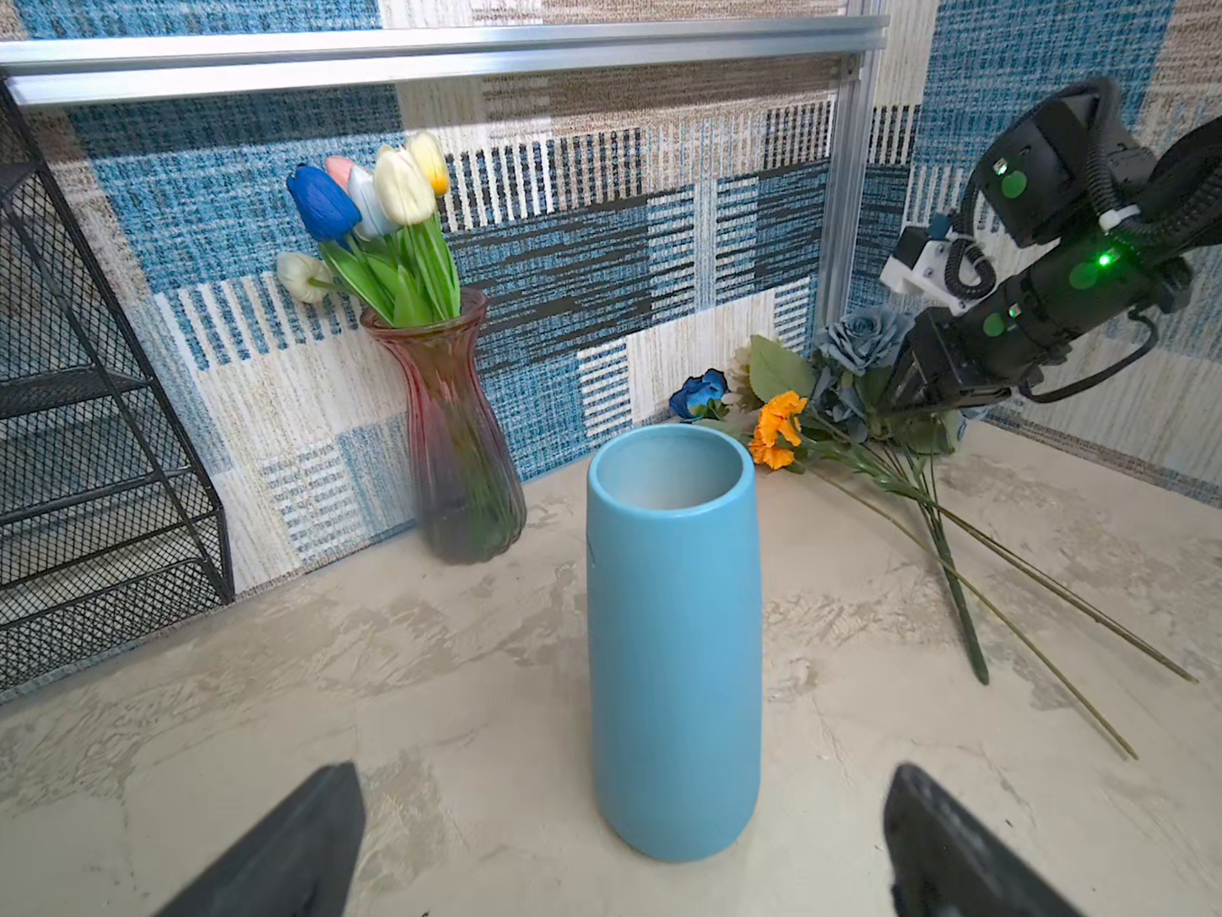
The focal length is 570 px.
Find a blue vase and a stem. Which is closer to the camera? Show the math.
Blue vase: pixel (673, 525), depth ≈ 21.1 cm
Stem: pixel (1028, 642), depth ≈ 41.4 cm
Comparison: 21.1 < 41.4
Closer: blue vase
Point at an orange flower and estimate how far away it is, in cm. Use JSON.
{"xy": [786, 406], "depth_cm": 59.9}
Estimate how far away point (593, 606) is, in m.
0.256
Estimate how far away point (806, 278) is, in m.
0.827
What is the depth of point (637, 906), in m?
0.301
